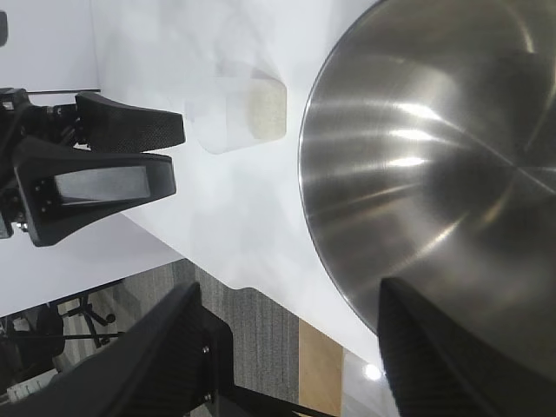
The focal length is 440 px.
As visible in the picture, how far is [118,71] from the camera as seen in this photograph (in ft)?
2.18

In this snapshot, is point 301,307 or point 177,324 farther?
point 301,307

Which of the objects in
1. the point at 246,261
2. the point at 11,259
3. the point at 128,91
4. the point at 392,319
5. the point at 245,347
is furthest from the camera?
the point at 245,347

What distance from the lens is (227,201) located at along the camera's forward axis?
0.50m

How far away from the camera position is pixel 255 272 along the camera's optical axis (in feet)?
1.56

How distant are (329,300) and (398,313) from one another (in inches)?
11.99

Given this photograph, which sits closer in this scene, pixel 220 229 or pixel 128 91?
pixel 220 229

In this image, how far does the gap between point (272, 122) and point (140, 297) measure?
84.10 inches

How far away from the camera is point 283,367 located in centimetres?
144.9

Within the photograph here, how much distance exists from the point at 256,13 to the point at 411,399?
1.363 ft

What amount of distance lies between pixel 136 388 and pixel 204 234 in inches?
18.51

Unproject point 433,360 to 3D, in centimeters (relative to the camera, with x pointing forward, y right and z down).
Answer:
(8.4, 2.9, 3.0)

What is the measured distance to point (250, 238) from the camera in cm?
47.7

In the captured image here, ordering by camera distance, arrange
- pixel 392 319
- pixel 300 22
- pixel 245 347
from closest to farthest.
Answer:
pixel 392 319 < pixel 300 22 < pixel 245 347

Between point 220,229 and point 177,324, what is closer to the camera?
point 177,324

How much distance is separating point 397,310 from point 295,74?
33.4 cm

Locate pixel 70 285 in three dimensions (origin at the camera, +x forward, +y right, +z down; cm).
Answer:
(96.8, -45.3, 18.7)

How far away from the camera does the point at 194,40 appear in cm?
52.2

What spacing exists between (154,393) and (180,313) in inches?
0.77

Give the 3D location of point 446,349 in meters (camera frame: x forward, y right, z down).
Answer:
(0.083, 0.031, 0.028)

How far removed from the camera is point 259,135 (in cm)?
40.0

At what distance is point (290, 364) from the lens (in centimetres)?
142.0

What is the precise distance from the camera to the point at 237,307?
1607mm
